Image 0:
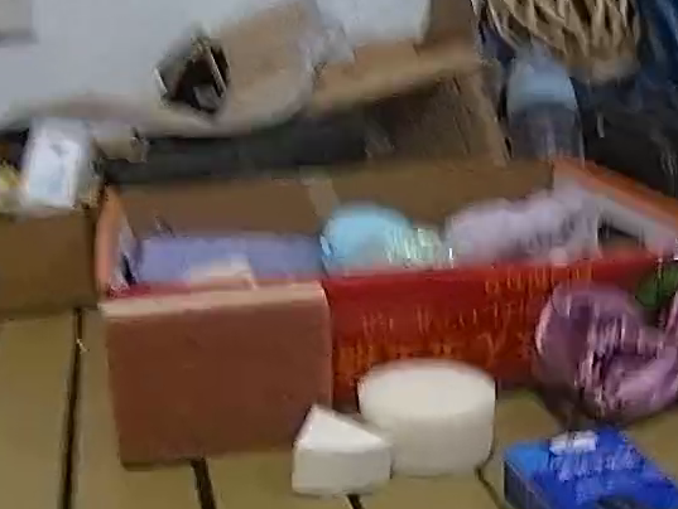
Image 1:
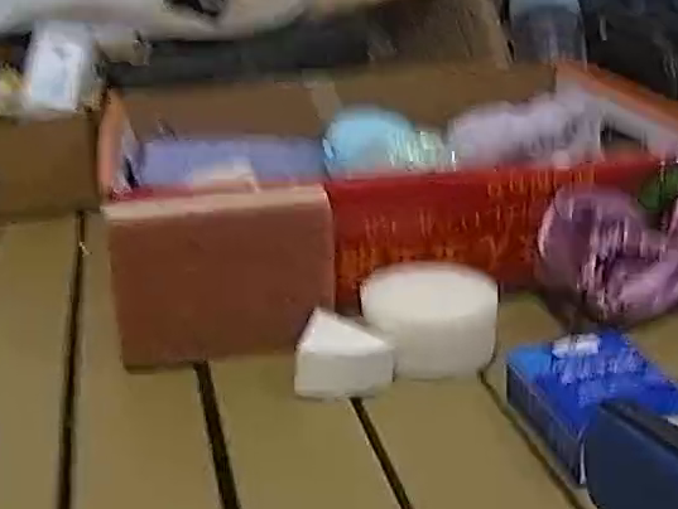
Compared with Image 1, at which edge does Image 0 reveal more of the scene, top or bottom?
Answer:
top
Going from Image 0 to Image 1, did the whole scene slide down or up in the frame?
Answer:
up
